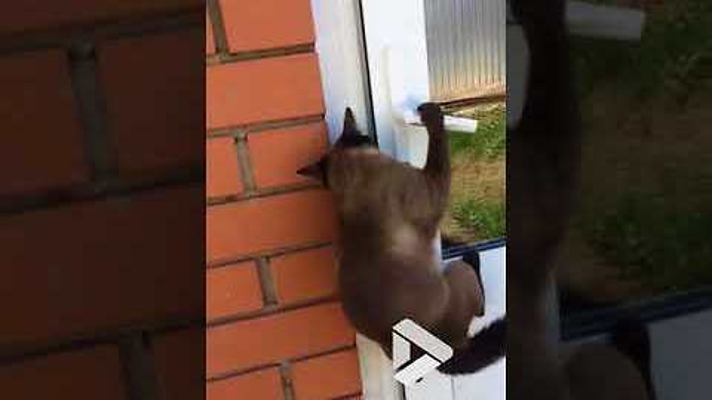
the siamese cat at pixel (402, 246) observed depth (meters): 1.814
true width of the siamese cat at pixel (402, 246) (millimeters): 188
